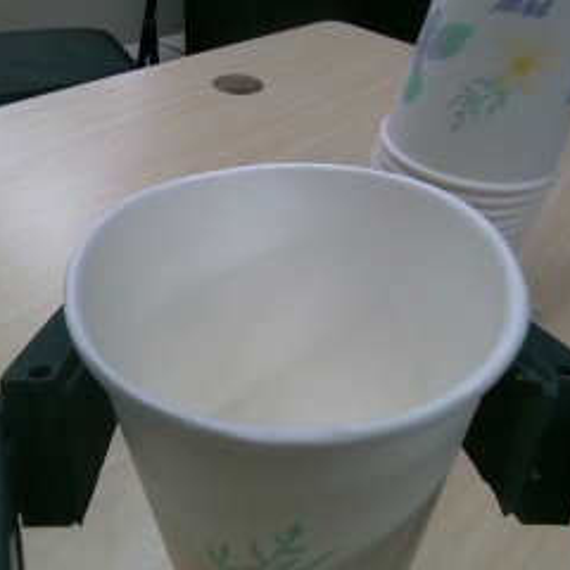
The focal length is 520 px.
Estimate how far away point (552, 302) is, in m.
0.29
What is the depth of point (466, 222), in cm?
7.9
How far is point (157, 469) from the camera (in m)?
0.07
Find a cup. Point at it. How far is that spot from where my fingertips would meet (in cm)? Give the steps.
Where the fingertips would meet: at (272, 319), depth ≈ 11.4 cm
Cup: at (295, 312), depth ≈ 10.4 cm
Forward = object depth − fingertip depth = 10.4 − 11.4 = -1.0 cm
Right of the fingertips ≈ 0.4 cm
Down from the fingertips ≈ -0.2 cm
Straight-line distance = √(forward² + right² + down²) = √((-1.0)² + 0.4² + (-0.2)²) = 1.1 cm
